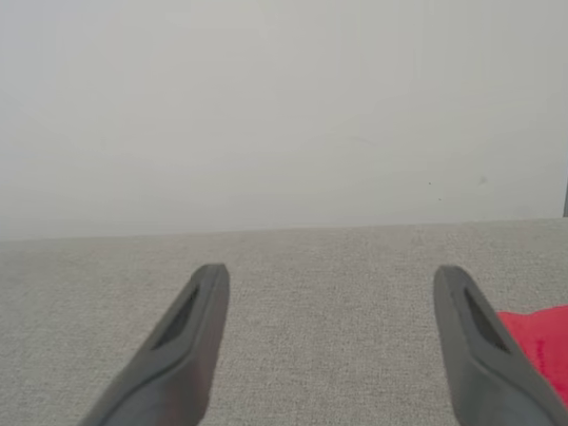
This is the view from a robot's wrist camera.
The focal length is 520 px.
more remote of the point at (41, 425) and the point at (33, 56) ... The point at (33, 56).
the point at (281, 130) z distance from camera ... 64.4 centimetres.
line length the point at (41, 425) to the point at (37, 288) ... 16.8 centimetres.
the point at (448, 228) camera range ... 45.0 centimetres.
the point at (281, 130) distance from the point at (231, 154) ... 7.5 centimetres.
lens-to-point at (249, 274) distance ... 41.0 centimetres.
the point at (37, 288) camera depth ... 44.2 centimetres.
real distance the point at (448, 228) to the point at (249, 274) ... 18.0 centimetres.
